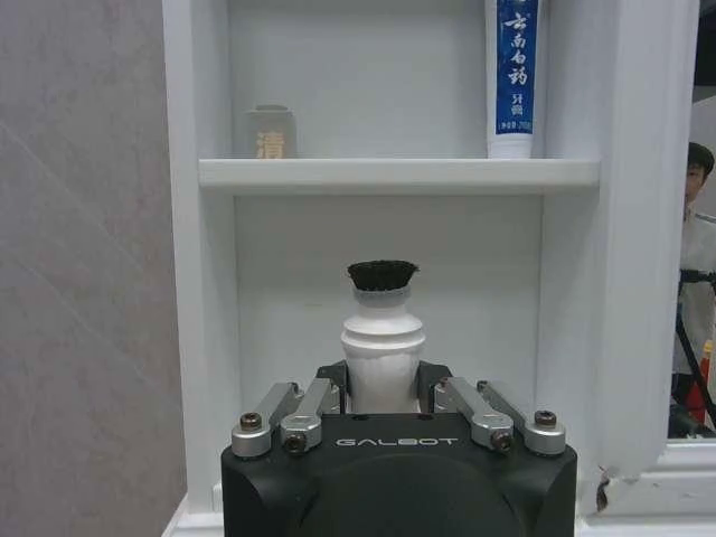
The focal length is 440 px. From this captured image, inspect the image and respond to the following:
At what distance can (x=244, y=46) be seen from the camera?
1.189 feet

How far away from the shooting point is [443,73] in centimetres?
36.8

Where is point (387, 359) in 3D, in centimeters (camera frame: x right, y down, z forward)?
(1.4, 4.1, 21.3)

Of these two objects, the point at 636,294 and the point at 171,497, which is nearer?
the point at 636,294

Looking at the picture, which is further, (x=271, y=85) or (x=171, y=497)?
(x=171, y=497)

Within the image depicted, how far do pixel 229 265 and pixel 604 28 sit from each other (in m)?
0.313

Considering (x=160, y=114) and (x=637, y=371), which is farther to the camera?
(x=160, y=114)

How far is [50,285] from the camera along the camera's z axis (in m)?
0.388

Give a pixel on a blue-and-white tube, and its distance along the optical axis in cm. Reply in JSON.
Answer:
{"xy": [515, 72], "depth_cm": 32.3}

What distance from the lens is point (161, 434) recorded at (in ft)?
1.324

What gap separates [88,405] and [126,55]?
31.3 cm

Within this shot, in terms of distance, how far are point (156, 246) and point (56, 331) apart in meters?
0.122

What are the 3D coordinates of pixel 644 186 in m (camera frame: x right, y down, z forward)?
(0.179, -0.055, 0.272)

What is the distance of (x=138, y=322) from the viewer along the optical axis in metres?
0.392

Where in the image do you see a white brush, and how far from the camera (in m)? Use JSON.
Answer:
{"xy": [382, 336], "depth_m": 0.212}

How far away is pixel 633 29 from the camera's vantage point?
10.35 inches

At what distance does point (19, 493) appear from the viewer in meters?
0.407

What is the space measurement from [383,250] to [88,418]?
0.312 meters

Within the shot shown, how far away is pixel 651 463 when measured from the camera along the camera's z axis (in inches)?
11.41
